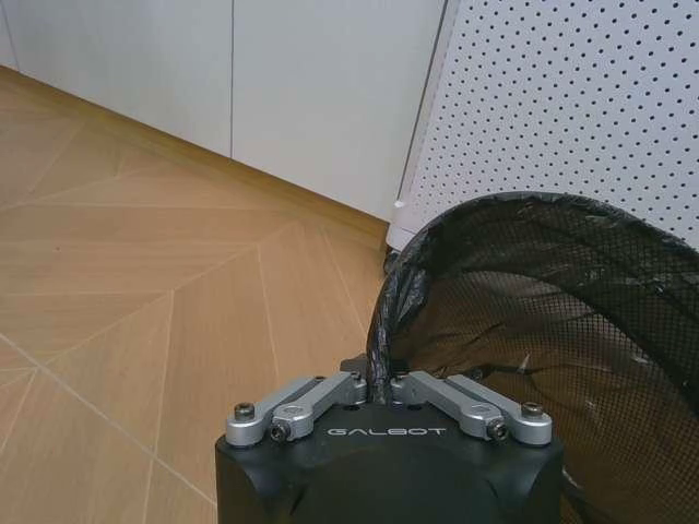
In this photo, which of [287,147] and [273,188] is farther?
[273,188]

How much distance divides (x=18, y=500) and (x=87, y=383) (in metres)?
0.14

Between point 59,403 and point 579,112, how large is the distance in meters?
0.72

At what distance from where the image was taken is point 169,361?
554 mm

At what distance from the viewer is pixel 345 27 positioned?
27.58 inches

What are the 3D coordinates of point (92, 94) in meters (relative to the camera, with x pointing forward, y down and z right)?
(1.101, -0.450, -0.670)

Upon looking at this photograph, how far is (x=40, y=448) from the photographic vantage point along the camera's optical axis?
433mm

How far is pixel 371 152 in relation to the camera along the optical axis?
0.77 metres

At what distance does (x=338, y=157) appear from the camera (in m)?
0.81

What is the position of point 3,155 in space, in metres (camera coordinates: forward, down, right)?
(0.953, -0.252, -0.778)

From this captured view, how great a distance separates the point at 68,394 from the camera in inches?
19.21

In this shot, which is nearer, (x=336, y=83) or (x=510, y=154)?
(x=510, y=154)

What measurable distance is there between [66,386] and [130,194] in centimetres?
51.1

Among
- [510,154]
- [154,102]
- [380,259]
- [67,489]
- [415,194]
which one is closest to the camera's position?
[67,489]

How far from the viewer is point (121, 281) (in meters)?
0.67

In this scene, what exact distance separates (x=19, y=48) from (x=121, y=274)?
0.97 m

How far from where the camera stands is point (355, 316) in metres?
0.69

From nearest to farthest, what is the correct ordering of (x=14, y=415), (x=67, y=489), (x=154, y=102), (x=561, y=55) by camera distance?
1. (x=67, y=489)
2. (x=14, y=415)
3. (x=561, y=55)
4. (x=154, y=102)

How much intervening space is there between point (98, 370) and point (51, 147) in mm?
769

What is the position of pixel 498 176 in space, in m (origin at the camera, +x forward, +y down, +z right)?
(0.636, -0.136, 0.219)

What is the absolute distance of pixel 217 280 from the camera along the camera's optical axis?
2.332 feet

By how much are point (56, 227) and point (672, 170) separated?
0.95m
